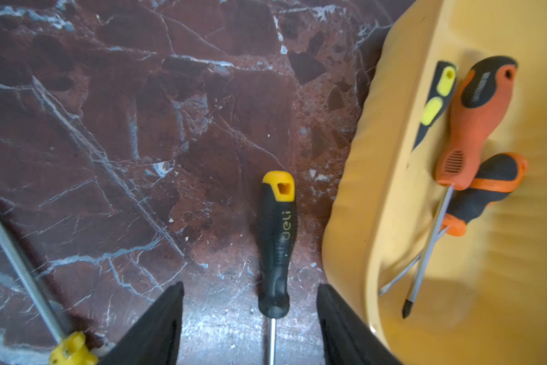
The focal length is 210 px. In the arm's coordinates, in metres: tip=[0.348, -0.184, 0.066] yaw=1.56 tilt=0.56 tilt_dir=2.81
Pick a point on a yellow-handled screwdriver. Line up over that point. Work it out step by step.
Yellow-handled screwdriver: at (73, 349)
Going straight down, the gripper lands at: (233, 257)
Offset right in the picture ≈ -0.092 m
Offset up in the picture ≈ -0.039 m
Picture right, in the arm's axes = (cos(yaw), sin(yaw)) = (cos(1.56), sin(1.56)) = (0.011, 1.000)
Picture up, in the arm's axes = (-sin(yaw), cos(yaw)) = (-1.000, 0.011)
Move = offset right × picture right + offset up × picture up = -0.092 × (0.011, 1.000) + (-0.039) × (-1.000, 0.011) = (0.038, -0.092) m
Target = tip + move = (0.348, -0.184) + (0.038, -0.092) = (0.386, -0.276) m
Distance to move = √(0.038² + (-0.092)²) = 0.100 m
Lined up before moving (within 0.02 m)? 0.100 ≥ 0.02, so no
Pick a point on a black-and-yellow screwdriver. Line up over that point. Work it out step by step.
Black-and-yellow screwdriver: at (276, 240)
Going straight down, the gripper lands at: (233, 257)
Offset right in the picture ≈ 0.023 m
Offset up in the picture ≈ 0.016 m
Picture right, in the arm's axes = (cos(yaw), sin(yaw)) = (cos(1.56), sin(1.56)) = (0.011, 1.000)
Picture up, in the arm's axes = (-sin(yaw), cos(yaw)) = (-1.000, 0.011)
Move = offset right × picture right + offset up × picture up = 0.023 × (0.011, 1.000) + 0.016 × (-1.000, 0.011) = (-0.016, 0.023) m
Target = tip + move = (0.348, -0.184) + (-0.016, 0.023) = (0.332, -0.161) m
Distance to move = √((-0.016)² + 0.023²) = 0.028 m
Lined up before moving (within 0.02 m)? 0.028 ≥ 0.02, so no
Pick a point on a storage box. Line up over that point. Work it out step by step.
Storage box: at (374, 184)
Going straight down, the gripper lands at: (233, 257)
Offset right in the picture ≈ 0.067 m
Offset up in the picture ≈ 0.047 m
Picture right, in the arm's axes = (cos(yaw), sin(yaw)) = (cos(1.56), sin(1.56)) = (0.011, 1.000)
Picture up, in the arm's axes = (-sin(yaw), cos(yaw)) = (-1.000, 0.011)
Move = offset right × picture right + offset up × picture up = 0.067 × (0.011, 1.000) + 0.047 × (-1.000, 0.011) = (-0.046, 0.068) m
Target = tip + move = (0.348, -0.184) + (-0.046, 0.068) = (0.302, -0.116) m
Distance to move = √((-0.046)² + 0.068²) = 0.082 m
Lined up before moving (within 0.02 m)? 0.082 ≥ 0.02, so no
